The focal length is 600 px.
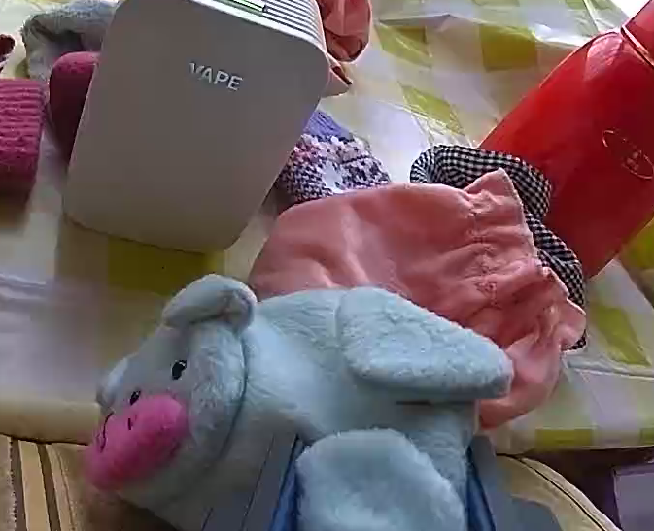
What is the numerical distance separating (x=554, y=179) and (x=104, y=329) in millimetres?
293

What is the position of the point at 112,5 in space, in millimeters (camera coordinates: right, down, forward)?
(-117, -139, 286)

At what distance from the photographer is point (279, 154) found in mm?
231

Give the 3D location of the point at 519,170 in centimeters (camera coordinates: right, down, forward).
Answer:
(10.3, -5.2, 31.1)

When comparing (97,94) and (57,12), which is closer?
(97,94)

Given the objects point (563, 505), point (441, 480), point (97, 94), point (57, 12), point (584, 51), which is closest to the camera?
point (441, 480)

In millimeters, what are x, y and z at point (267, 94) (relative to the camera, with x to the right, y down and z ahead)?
(-22, -61, 210)

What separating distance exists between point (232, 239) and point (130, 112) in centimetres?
8.2

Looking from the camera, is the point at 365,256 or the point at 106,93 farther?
the point at 365,256

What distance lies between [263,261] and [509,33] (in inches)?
17.55

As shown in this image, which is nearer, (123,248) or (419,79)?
(123,248)

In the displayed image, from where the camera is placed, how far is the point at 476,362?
4.49 inches

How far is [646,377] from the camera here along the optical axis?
0.404m

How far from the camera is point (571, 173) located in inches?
14.44

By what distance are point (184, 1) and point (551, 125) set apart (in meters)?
0.275

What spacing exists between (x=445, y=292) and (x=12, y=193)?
20.3 cm

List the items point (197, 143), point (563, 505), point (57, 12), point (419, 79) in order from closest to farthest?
point (197, 143) → point (563, 505) → point (57, 12) → point (419, 79)

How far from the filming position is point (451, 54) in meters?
0.580

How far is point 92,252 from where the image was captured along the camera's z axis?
0.248 metres

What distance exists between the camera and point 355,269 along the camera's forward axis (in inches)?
10.14

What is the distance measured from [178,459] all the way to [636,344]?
409 mm

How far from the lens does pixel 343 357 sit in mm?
119

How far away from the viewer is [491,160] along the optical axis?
0.310m
